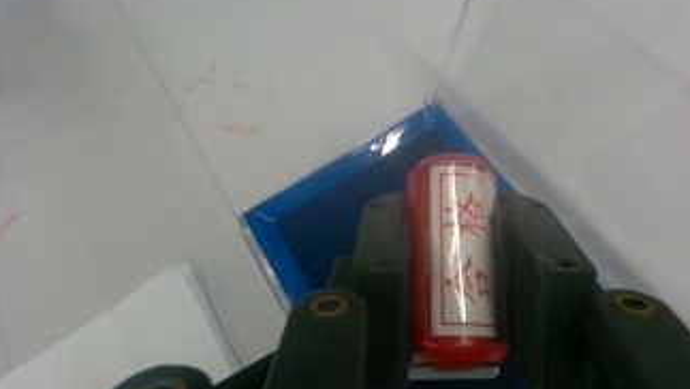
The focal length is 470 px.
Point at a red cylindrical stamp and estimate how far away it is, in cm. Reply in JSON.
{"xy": [458, 340], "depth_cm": 8.3}
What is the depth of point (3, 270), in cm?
18.0
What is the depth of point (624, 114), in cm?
18.8
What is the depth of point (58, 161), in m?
0.20
